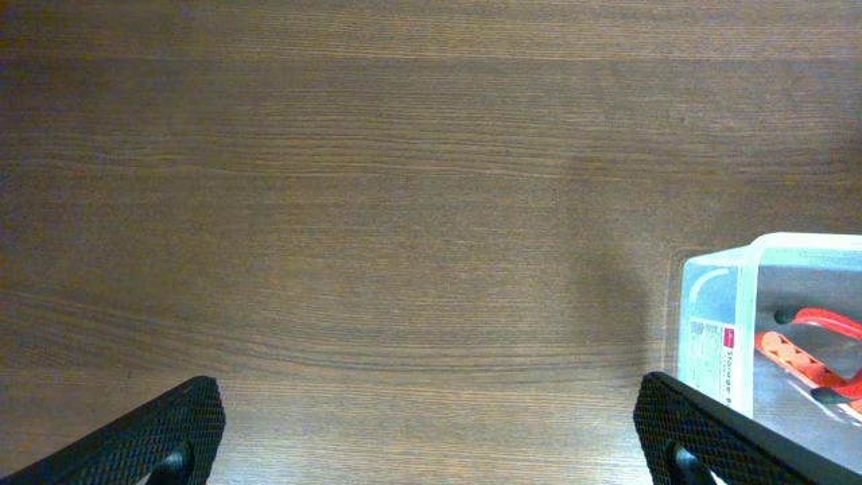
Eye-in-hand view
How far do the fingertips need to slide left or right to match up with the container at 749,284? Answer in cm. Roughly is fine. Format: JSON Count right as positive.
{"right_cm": 19}

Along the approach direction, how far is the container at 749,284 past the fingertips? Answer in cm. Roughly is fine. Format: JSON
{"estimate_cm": 15}

